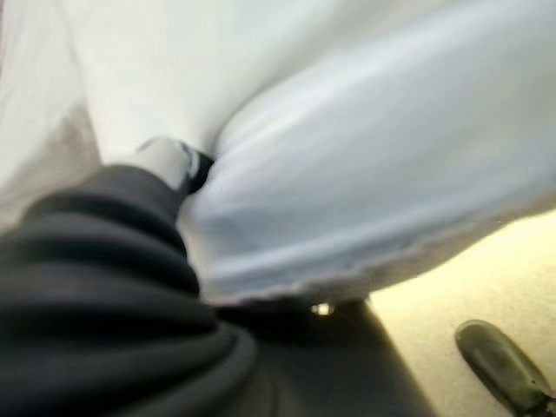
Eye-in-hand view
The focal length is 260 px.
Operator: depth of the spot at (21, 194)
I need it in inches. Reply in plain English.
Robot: Depth: 16.4 inches.
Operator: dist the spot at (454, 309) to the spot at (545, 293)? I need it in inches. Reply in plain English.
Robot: It comes to 4.1 inches.
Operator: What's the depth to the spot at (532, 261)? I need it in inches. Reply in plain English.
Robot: 12.9 inches or so.
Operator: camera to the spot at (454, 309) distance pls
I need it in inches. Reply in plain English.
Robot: The spot at (454, 309) sits about 14.4 inches away.
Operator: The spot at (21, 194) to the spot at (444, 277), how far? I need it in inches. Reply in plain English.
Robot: My estimate is 26.0 inches.
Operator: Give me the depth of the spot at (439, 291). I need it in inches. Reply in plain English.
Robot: I'd estimate 14.9 inches.
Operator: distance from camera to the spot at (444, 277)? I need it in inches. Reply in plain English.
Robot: Estimated at 14.8 inches.
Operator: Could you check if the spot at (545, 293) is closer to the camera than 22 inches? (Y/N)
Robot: Y
